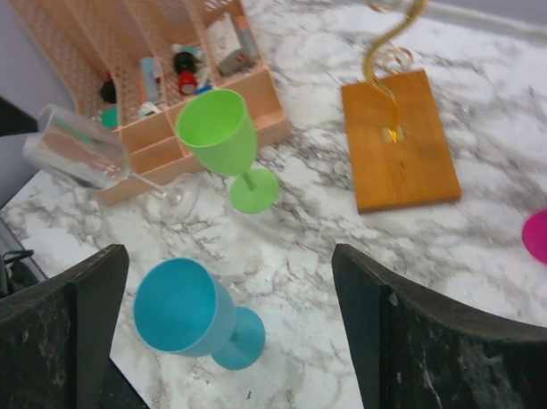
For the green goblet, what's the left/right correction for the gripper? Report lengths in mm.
30 left
